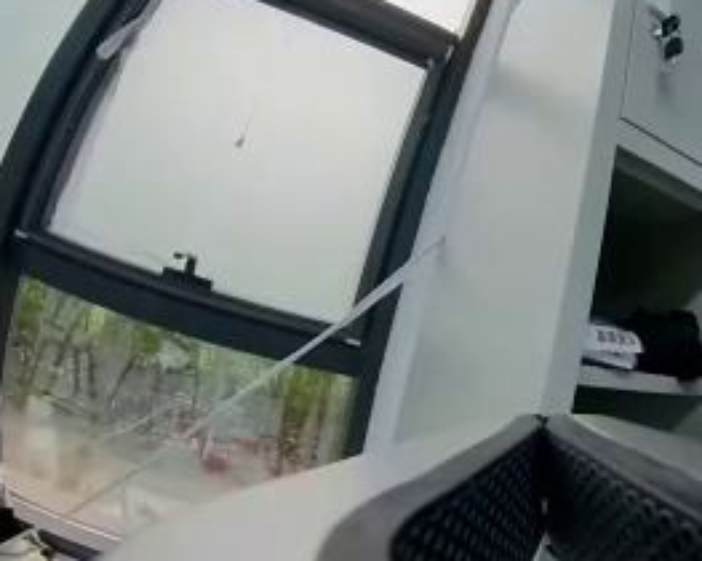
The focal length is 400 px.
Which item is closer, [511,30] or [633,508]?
[633,508]

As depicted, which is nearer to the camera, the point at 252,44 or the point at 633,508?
the point at 633,508

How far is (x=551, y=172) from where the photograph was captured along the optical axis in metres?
0.351

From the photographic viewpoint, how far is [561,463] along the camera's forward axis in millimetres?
91

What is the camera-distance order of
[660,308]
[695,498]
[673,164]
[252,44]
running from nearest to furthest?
[695,498] → [673,164] → [660,308] → [252,44]

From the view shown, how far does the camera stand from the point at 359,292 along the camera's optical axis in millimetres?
977

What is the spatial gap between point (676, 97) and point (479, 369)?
371 mm

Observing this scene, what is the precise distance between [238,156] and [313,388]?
0.554m

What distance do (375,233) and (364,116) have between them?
291 mm

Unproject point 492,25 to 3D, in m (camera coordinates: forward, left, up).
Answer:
(0.863, -0.311, 0.651)

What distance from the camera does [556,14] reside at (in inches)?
17.46

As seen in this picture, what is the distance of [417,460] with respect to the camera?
9.3 centimetres

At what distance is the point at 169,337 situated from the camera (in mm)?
970

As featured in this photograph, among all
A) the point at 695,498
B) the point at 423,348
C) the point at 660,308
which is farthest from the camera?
the point at 423,348

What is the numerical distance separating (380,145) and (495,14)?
460 mm

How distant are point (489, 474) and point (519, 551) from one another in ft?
0.103

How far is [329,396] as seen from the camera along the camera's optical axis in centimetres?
101.0

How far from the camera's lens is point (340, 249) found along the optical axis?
97.5 centimetres

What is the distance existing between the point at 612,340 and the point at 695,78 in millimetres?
324

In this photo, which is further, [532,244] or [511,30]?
[511,30]

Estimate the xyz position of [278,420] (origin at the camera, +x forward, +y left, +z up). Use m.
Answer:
(1.009, 0.179, -0.326)

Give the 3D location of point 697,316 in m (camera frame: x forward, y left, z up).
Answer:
(0.387, -0.429, -0.064)

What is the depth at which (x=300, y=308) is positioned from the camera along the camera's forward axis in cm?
97.4
